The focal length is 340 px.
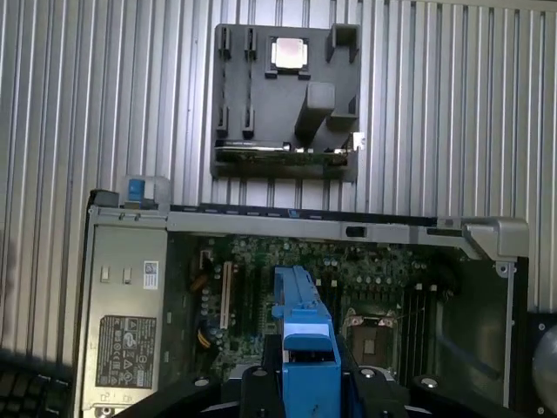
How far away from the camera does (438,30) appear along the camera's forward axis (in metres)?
0.50

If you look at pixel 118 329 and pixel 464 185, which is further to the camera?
pixel 464 185

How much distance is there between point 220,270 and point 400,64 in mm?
391

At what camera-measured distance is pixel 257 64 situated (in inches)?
18.74

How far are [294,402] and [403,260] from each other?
1.285 feet

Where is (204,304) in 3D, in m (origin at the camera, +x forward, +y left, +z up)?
(0.448, 0.096, -0.120)

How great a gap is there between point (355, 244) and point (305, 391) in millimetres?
361

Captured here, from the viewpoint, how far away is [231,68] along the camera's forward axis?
47.4 cm

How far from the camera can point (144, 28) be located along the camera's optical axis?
1.576 ft

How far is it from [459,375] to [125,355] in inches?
15.09

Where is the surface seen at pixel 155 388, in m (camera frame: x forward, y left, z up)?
(0.308, 0.111, -0.159)

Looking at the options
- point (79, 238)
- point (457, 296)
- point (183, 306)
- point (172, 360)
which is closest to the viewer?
point (172, 360)

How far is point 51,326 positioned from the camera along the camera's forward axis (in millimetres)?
466

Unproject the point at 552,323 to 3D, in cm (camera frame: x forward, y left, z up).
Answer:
(48.8, -39.5, -15.9)

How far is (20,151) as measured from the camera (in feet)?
1.54

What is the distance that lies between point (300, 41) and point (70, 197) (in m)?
0.39

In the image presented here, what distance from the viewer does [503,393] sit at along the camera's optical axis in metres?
0.33

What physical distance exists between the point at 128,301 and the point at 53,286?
0.776ft

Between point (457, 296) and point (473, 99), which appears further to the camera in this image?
point (473, 99)

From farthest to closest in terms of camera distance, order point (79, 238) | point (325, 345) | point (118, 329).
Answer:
point (79, 238) → point (118, 329) → point (325, 345)

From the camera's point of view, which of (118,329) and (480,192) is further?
(480,192)

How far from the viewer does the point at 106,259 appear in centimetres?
30.7

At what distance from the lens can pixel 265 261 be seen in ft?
1.51
